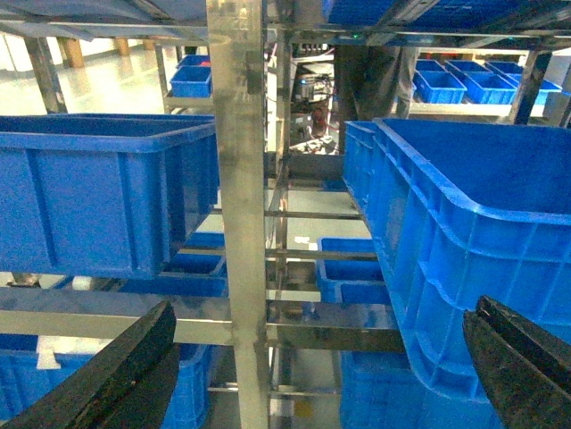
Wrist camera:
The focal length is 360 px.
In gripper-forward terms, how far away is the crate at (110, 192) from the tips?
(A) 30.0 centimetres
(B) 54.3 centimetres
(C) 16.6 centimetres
A
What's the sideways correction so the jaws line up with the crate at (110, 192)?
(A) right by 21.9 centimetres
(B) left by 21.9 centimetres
B
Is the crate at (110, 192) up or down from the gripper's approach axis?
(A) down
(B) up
A
